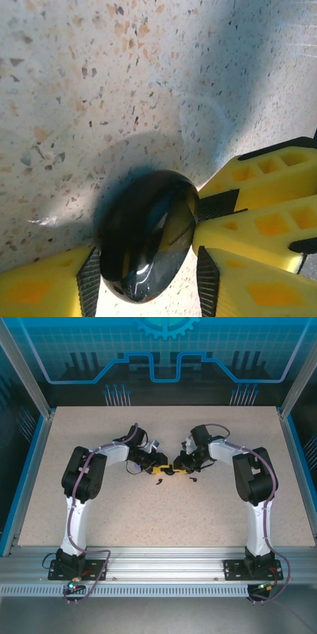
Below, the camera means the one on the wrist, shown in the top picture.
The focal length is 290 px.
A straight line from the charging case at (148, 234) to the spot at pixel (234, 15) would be eleven centimetres long.
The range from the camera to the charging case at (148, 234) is nine centimetres.
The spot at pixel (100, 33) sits seven centimetres from the camera.
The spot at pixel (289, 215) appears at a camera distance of eleven centimetres.
